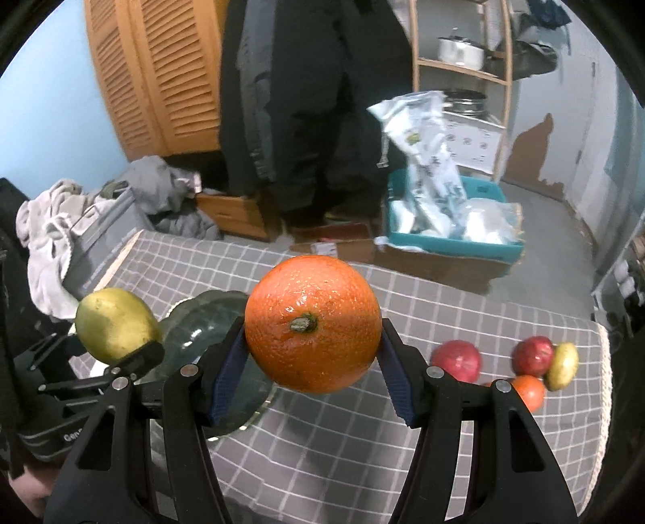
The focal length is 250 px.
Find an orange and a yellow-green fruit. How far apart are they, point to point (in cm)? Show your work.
Orange: pixel (312, 315), depth ~ 7.8 cm
Yellow-green fruit: pixel (115, 323), depth ~ 13.0 cm
Offset in the image plane ~ 14.0 cm
Depth offset = 13.0 - 7.8 = 5.2 cm
Distance = sqrt(offset in the image plane**2 + depth offset**2) = sqrt(14.0**2 + 5.2**2) = 14.9 cm
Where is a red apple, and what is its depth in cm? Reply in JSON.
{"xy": [458, 357], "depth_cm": 25.2}
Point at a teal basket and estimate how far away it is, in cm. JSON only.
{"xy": [509, 253], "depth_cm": 44.5}
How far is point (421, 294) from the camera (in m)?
0.366
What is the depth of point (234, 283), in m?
0.437
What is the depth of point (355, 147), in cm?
57.9
